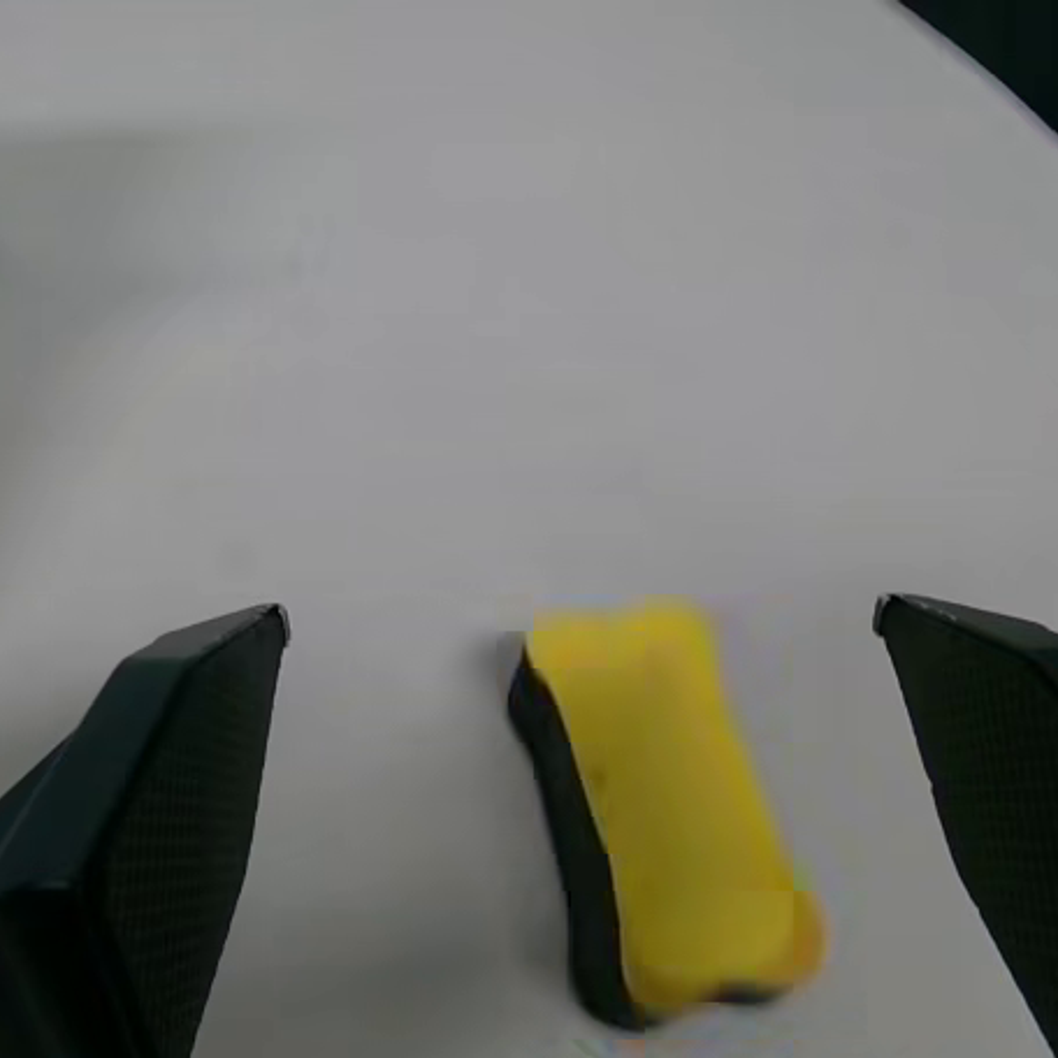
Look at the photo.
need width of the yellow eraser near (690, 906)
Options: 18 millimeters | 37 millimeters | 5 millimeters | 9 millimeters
37 millimeters
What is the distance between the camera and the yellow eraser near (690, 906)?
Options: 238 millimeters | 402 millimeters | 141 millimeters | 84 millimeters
141 millimeters
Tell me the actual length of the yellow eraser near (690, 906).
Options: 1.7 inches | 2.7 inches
2.7 inches
